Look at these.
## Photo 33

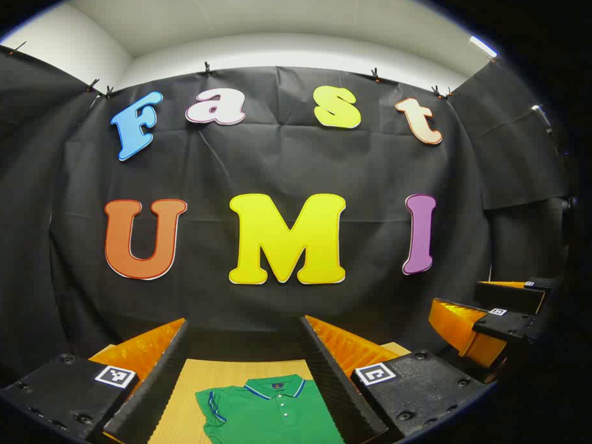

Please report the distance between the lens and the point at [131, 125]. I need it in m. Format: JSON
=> {"result_m": 0.463}
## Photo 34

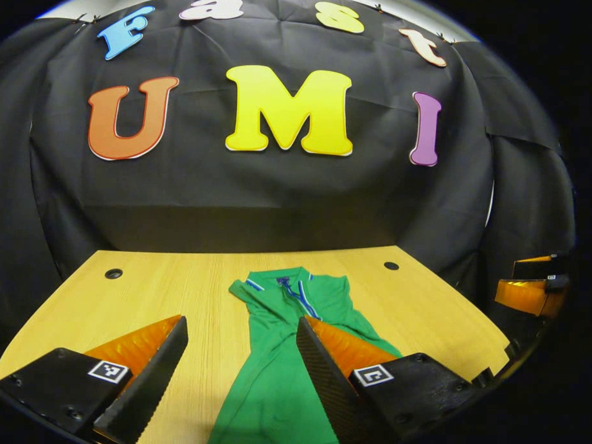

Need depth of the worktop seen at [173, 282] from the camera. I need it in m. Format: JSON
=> {"result_m": 0.403}
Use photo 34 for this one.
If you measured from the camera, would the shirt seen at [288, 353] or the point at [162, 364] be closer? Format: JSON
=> {"result": "point at [162, 364]"}
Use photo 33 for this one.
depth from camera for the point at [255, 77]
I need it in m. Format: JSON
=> {"result_m": 0.574}
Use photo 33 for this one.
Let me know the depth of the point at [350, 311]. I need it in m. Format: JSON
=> {"result_m": 0.605}
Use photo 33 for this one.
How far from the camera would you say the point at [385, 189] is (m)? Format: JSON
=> {"result_m": 0.661}
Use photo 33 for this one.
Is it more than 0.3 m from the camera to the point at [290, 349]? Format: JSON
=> {"result": true}
